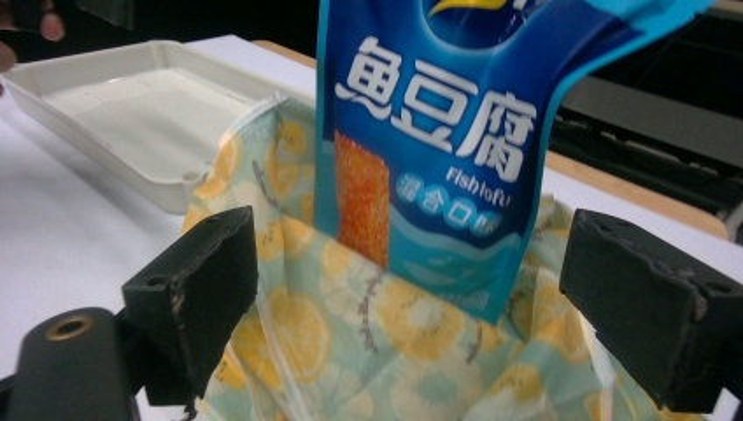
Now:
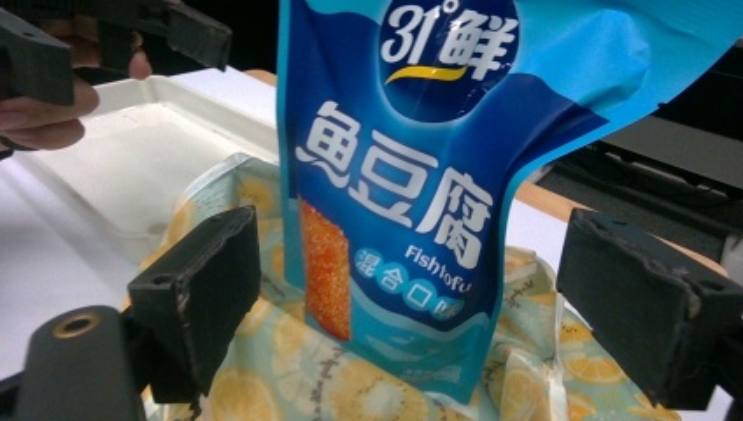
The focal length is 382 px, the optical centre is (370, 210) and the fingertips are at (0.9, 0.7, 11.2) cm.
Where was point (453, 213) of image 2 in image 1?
[494, 132]
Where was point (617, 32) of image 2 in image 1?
out of view
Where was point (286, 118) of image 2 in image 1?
[326, 58]
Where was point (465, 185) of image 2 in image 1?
[506, 103]
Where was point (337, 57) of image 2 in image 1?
out of view
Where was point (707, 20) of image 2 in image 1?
out of view
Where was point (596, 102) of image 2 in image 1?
[636, 16]
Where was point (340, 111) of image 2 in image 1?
[381, 46]
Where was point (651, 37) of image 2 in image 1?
out of view
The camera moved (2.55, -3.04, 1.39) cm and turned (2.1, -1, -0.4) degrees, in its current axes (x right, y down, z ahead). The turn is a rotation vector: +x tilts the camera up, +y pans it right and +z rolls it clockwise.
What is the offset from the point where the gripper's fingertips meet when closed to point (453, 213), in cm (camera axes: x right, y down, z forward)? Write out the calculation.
Same point in image 1: (494, 132)
Lens distortion: small
Corrected for the turn = (494, 132) rotated by (-2.1, 1, 0.4) degrees = (501, 147)
Parallax in y = 147 - 213 = -66 px
Pixels from centre = 147 - 210 = -63 px
Depth = (focal length * move down - pixels from centre * move ahead) / parallax = (382 * (-3.04) - (-63) * 1.39) / (-66) = (-1161.28 - (-87.57)) / (-66) = -1073.71 / (-66) = 16.3 cm
Right of the camera = (x - centre x) * depth / focal length = (453 - 370) * 16.3 / 382 = 3.5 cm
Down from the camera = (y - centre y) * depth / focal length = (213 - 210) * 16.3 / 382 = 0.1 cm
Offset = (right, down, depth) - fingertips = (3.5, 0.1, 16.3) - (0.9, 0.7, 11.2) = (2.6, -0.6, 5.1) cm
Between the fingers? no
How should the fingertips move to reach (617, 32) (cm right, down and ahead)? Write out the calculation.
Same point in image 1: out of view, so can't triangulate
Depth by eye ~ 12.5 cm
Right of the camera = (x - centre x) * depth / focal length = (617 - 370) * 12.5 / 382 = 8.1 cm
Down from the camera = (y - centre y) * depth / focal length = (32 - 210) * 12.5 / 382 = -5.8 cm
Offset = (right, down, depth) - fingertips = (8.1, -5.8, 12.5) - (0.9, 0.7, 11.2) = (7.2, -6.5, 1.3) cm
Between the fingers? no
